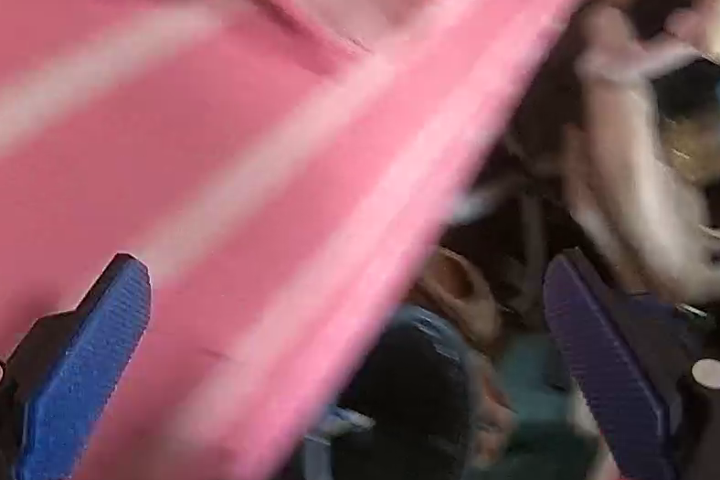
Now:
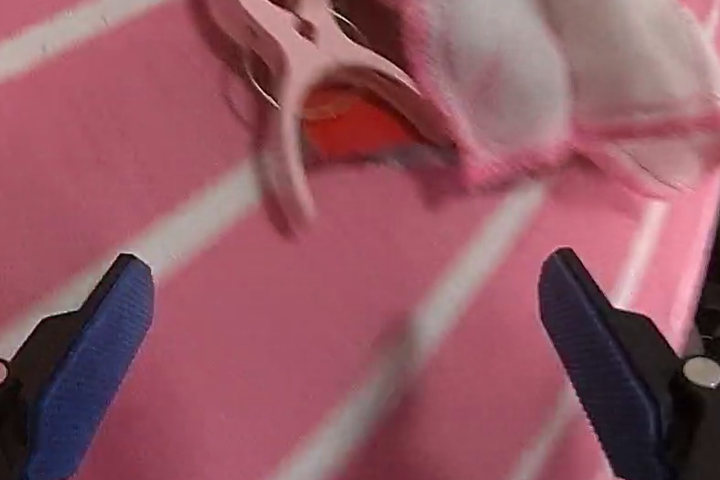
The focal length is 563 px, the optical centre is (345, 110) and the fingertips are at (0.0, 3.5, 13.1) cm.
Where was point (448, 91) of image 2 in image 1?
out of view
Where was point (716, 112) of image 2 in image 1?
out of view
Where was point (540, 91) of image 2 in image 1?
out of view
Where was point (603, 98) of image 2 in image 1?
out of view
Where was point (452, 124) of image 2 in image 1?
out of view
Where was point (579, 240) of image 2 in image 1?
[249, 76]
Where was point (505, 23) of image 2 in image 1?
out of view
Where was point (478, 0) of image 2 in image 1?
out of view
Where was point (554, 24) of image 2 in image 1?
out of view
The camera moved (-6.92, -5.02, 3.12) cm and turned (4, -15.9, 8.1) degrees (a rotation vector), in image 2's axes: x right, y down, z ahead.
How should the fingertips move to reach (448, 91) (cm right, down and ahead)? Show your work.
Match in image 1: out of view, so can't triangulate
Depth by eye ≈ 16.5 cm
Right of the camera = (x - centre x) · depth / focal length = (448 - 345) · 16.5 / 563 = 3.0 cm
Down from the camera = (y - centre y) · depth / focal length = (91 - 110) · 16.5 / 563 = -0.6 cm
From the fingertips = (right, down, depth) - fingertips = (3.0, -0.6, 16.5) - (0.0, 3.5, 13.1) = (3.0, -4.1, 3.4) cm
Between the fingers? no
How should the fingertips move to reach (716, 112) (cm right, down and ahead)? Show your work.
Match in image 1: out of view, so can't triangulate
Depth by eye ≈ 16.3 cm
Right of the camera ≈ 12.7 cm
Down from the camera ≈ 0.1 cm
From the fingertips = (right, down, depth) - fingertips = (12.7, 0.1, 16.3) - (0.0, 3.5, 13.1) = (12.7, -3.4, 3.2) cm
Between the fingers? no
